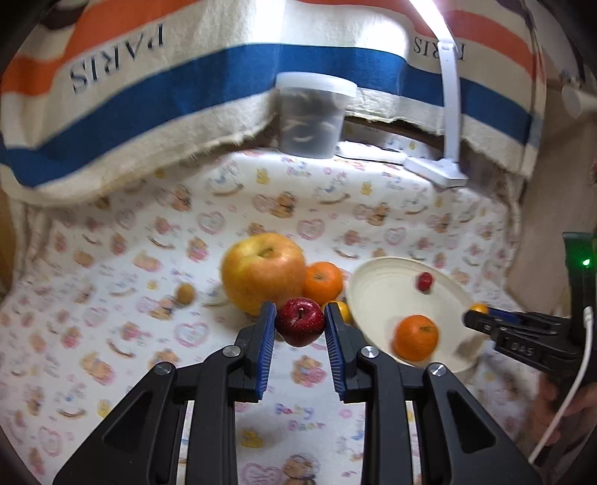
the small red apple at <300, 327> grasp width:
25 mm
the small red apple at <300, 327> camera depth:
105 mm
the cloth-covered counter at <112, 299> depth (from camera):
210 mm
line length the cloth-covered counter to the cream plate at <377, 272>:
355 mm
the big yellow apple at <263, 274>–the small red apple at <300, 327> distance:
93 mm
